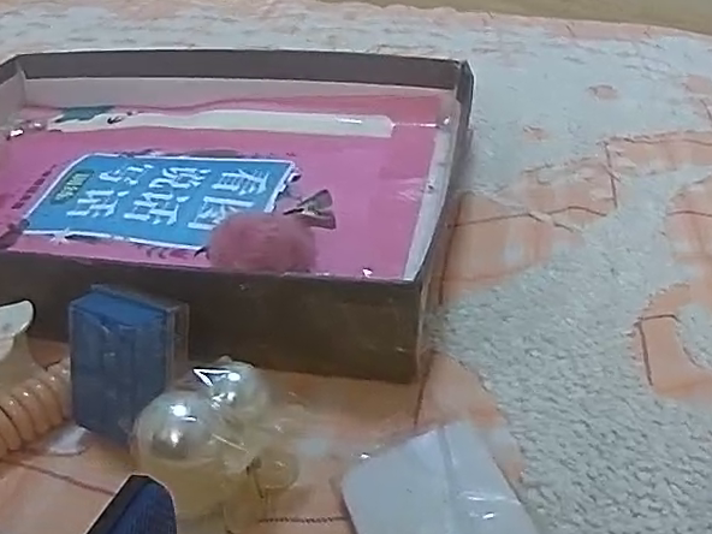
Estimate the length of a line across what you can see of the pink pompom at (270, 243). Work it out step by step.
True size: about 3.8 cm
Opposite edges: (210, 240), (314, 246)
Size in the image = sqrt((314 - 210)^2 + (246 - 240)^2) = 104 px
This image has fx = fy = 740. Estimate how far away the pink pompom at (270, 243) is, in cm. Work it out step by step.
Depth = focal length * true size / size in the image = 740 * 3.8 / 104 = 27.0 cm
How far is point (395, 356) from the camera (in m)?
0.237
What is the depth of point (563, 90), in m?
0.463
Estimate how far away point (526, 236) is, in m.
0.316
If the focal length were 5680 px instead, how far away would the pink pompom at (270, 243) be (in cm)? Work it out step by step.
Depth = focal length * true size / size in the image = 5680 * 3.8 / 104 = 207.5 cm
